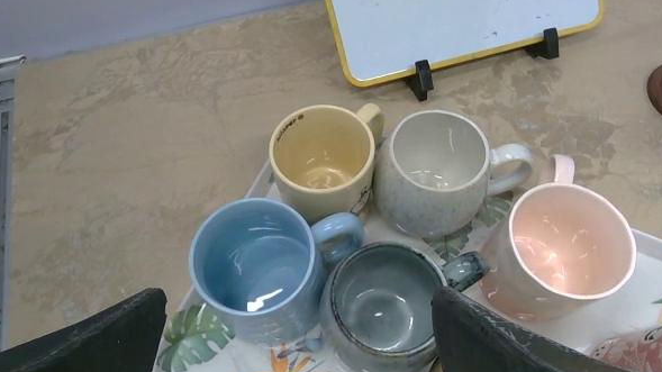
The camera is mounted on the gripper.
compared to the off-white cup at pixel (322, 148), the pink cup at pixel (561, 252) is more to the right in this shot.
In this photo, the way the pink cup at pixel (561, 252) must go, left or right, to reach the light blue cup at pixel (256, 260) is left.
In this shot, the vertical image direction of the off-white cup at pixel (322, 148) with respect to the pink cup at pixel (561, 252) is up.
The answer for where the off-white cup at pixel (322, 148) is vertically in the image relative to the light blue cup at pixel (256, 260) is up.
